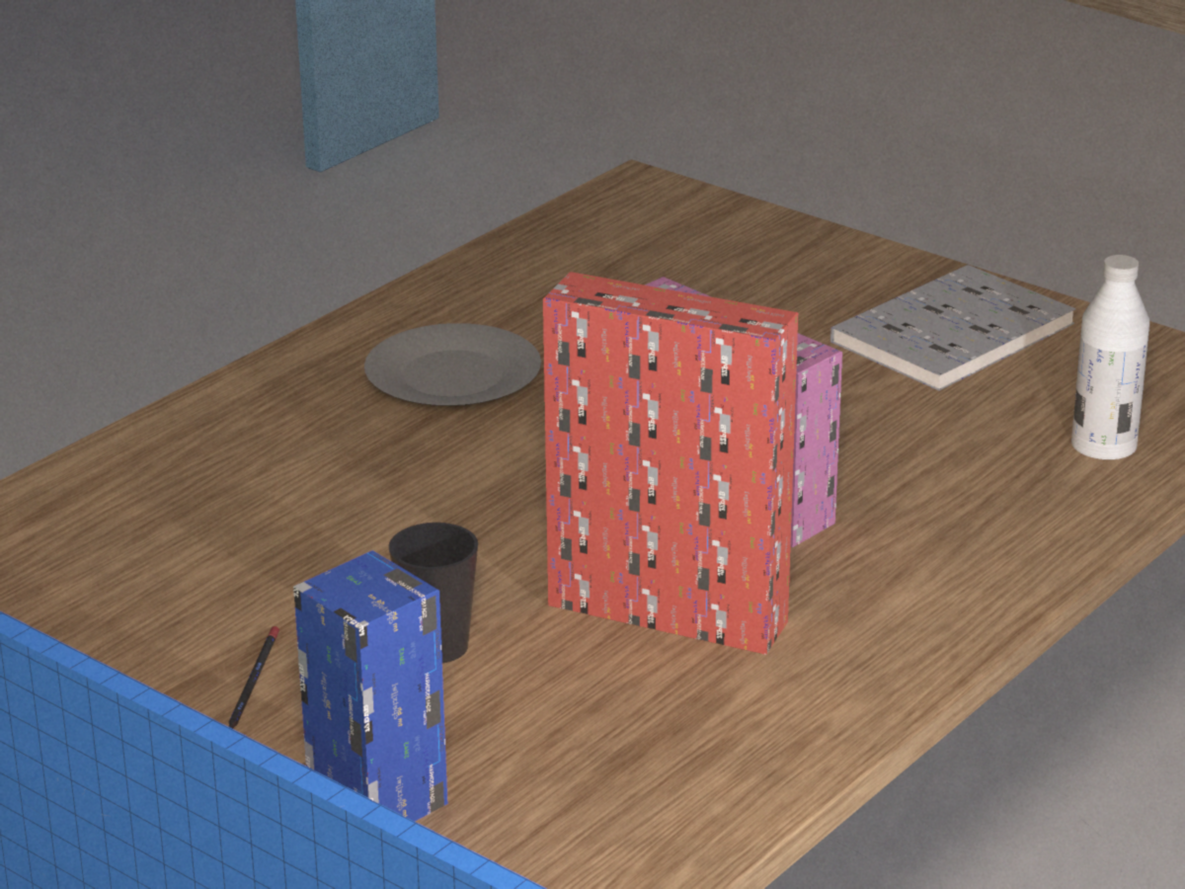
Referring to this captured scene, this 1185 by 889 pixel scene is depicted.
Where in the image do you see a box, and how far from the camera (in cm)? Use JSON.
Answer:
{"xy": [373, 683], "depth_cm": 196.3}

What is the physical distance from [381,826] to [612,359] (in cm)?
46.6

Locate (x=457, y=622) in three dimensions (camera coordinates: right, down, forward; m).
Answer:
(-0.108, 0.143, 2.217)

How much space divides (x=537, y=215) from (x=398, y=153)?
191.5 centimetres

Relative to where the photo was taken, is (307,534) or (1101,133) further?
(1101,133)

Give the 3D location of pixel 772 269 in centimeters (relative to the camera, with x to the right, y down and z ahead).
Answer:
(18.8, -18.3, 287.3)

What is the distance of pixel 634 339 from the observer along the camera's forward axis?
2.151 meters

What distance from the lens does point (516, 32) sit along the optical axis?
5.388 metres

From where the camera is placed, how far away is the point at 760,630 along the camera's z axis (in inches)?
87.88

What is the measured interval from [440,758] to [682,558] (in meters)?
0.298

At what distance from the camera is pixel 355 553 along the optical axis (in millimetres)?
2384

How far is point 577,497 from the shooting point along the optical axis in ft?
7.362

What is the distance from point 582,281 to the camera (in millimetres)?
2194

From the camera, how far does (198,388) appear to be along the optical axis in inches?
104.35

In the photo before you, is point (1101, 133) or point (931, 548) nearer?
point (931, 548)

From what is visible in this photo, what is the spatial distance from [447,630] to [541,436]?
38.8 cm

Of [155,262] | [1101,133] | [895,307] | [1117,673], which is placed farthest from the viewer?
[1101,133]

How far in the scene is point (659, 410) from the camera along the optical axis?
2173 millimetres
